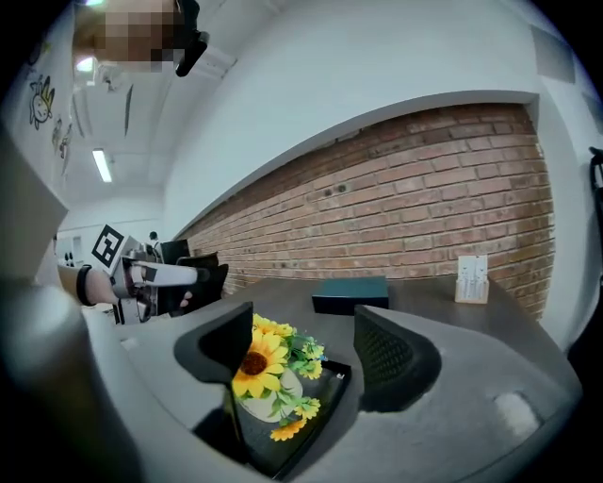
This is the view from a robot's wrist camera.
Q: Is point (267, 341) farther from the camera than point (274, 314), or is it the other way around?
A: point (274, 314)
Q: Estimate depth: point (289, 260). Report lengths in meters. Roughly is fine.
A: 0.85 m
Q: From the camera, how far is point (397, 283)? Report lengths in meters. Roughly is fine.
A: 0.50 m
Q: Please tell me the depth of point (246, 148) as seen from the camera. Report lengths in meters. Roughly is fine.
A: 0.74 m
